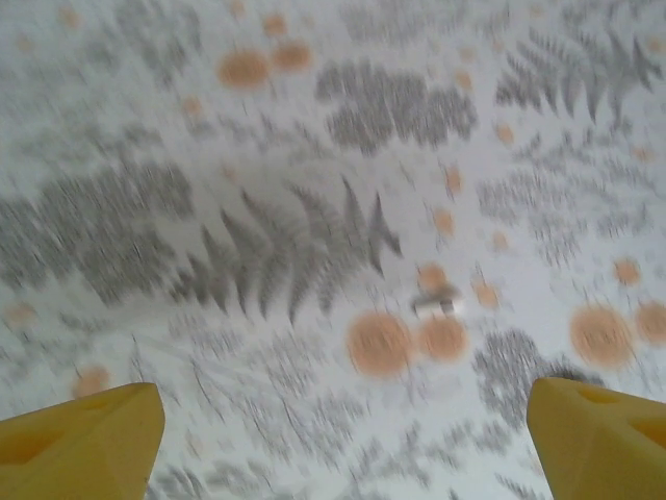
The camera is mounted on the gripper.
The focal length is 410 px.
Q: What depth would a depth sensor at the camera report for point (97,139)?
A: 299 millimeters.
Q: what depth is point (342,269) at
A: 272 millimeters.
Q: What distance separates point (577,240) from point (224,196)?
A: 253 millimeters.
Q: Could you estimate how far point (577,240) is from the camera?
A: 288 millimeters.
Q: How far does point (224,196) lie from the point of view of this shot?
A: 287 millimeters.
Q: Point (531,225) — depth?
A: 290 millimeters.
Q: What distance is point (650,310) from the camera at?
A: 272 millimeters.
